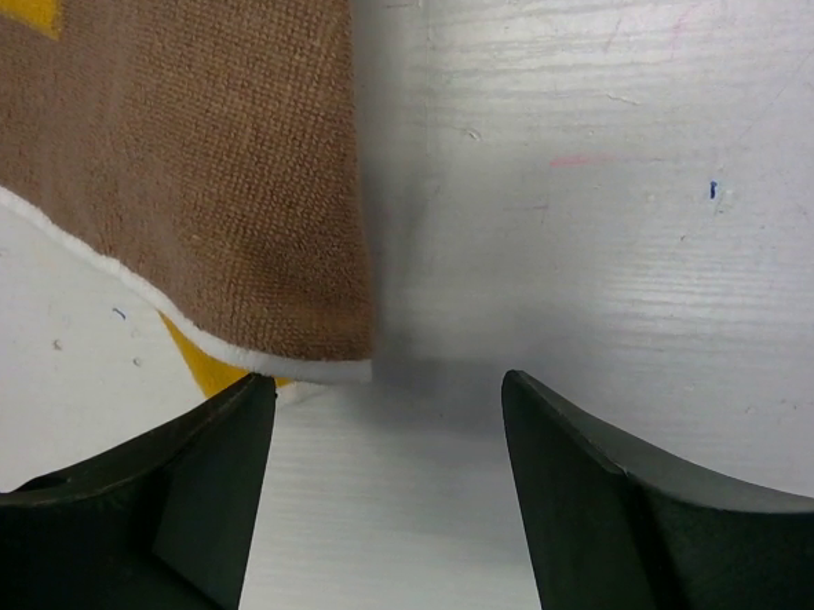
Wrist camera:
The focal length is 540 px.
(1) The towel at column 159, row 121 within 4 cm of the fingers' ends? Answer yes or no.
Solution: No
